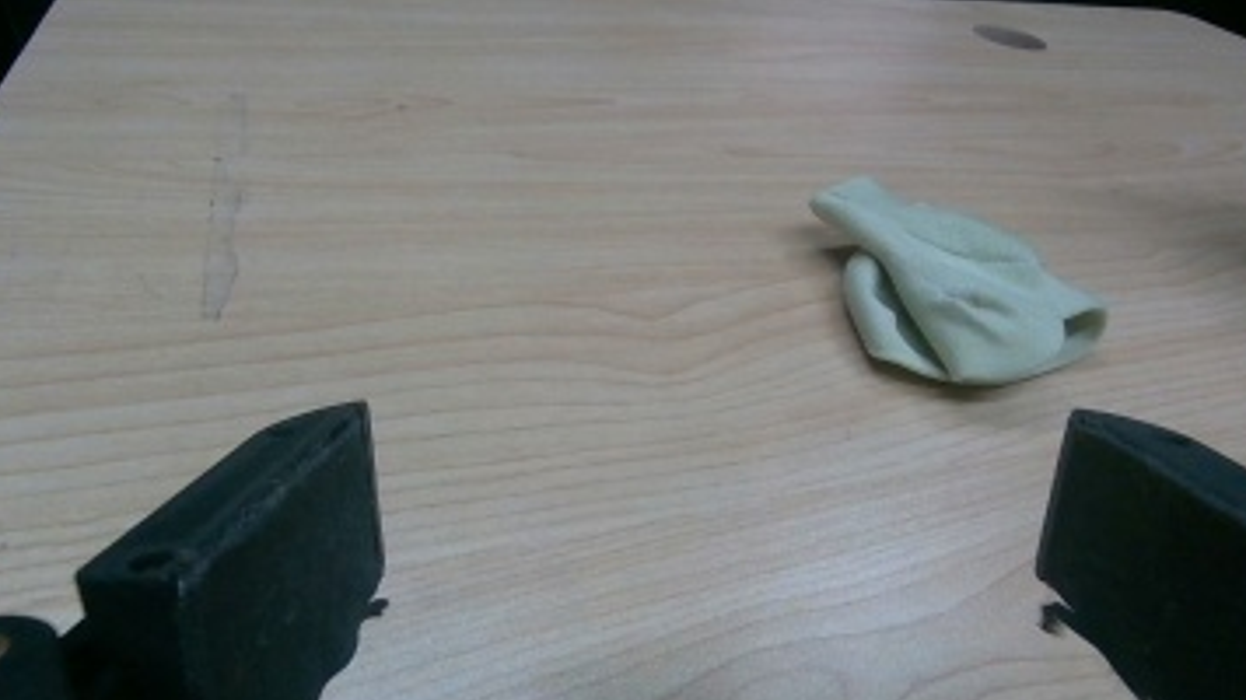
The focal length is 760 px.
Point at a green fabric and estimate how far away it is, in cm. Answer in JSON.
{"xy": [967, 316], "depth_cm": 20.9}
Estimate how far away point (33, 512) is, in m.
0.151
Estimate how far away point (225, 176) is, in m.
0.255
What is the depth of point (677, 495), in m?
0.176
